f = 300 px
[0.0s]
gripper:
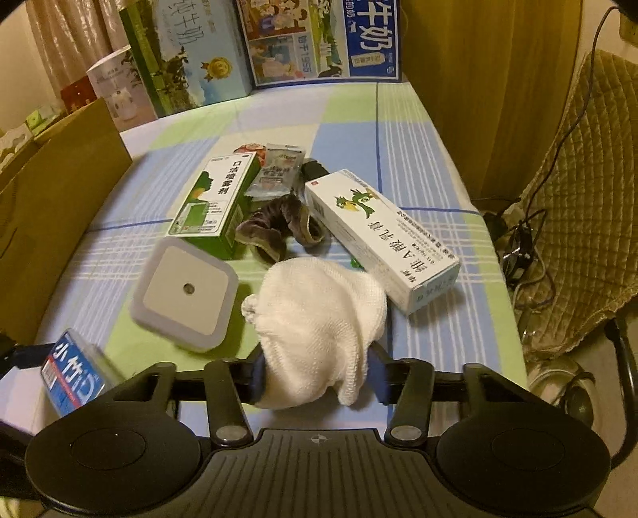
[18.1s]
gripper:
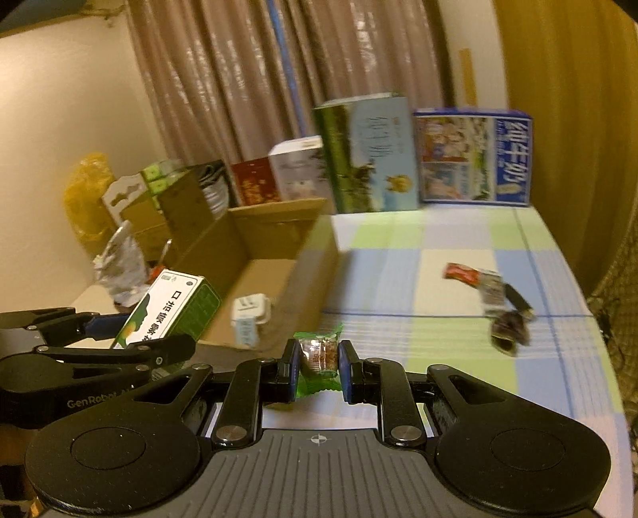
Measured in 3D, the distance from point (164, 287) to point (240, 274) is 406mm.
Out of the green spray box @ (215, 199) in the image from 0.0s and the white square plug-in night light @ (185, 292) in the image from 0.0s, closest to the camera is the white square plug-in night light.
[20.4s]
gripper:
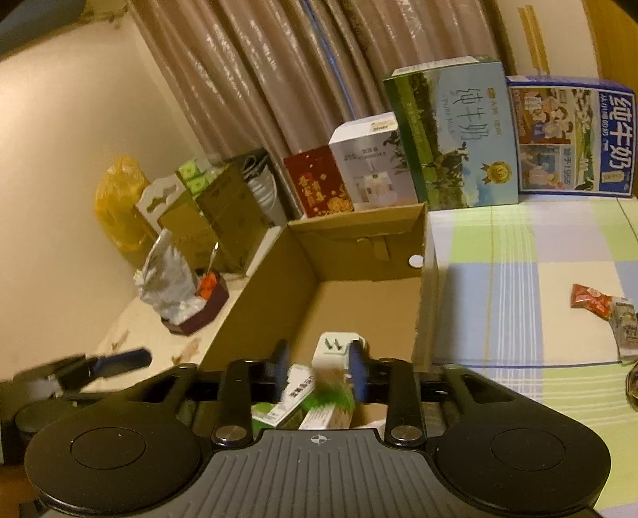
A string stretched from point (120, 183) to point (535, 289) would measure 1645mm.
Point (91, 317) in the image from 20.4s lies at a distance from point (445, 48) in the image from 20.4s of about 2173mm.
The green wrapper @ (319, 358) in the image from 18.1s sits 127mm from the camera.
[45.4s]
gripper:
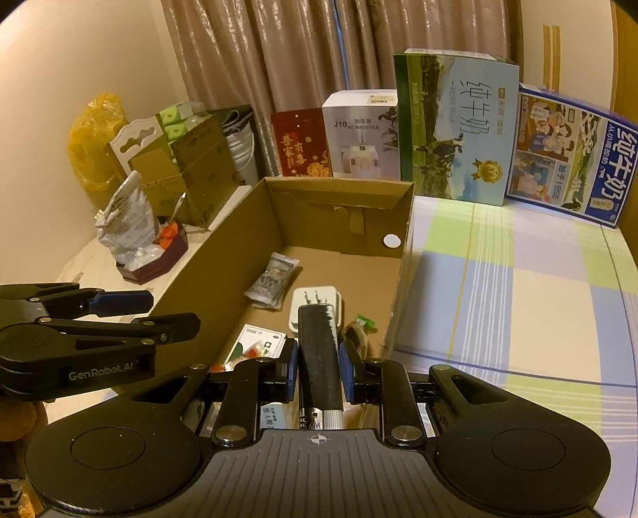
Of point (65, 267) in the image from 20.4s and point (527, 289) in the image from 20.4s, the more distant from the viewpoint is point (65, 267) in the image from 20.4s.
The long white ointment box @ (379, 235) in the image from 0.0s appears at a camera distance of 176mm.
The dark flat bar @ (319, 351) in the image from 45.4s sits 141mm from the camera.
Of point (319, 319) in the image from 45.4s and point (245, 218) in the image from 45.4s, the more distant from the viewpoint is point (245, 218) in the image from 45.4s.
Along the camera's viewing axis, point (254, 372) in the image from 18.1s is 87mm out.
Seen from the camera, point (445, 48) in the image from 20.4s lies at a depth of 929mm.
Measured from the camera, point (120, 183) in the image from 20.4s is 1210mm away.
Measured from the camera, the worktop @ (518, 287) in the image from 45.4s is 356mm away.
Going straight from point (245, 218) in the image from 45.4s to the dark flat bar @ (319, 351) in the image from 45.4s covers 283mm.
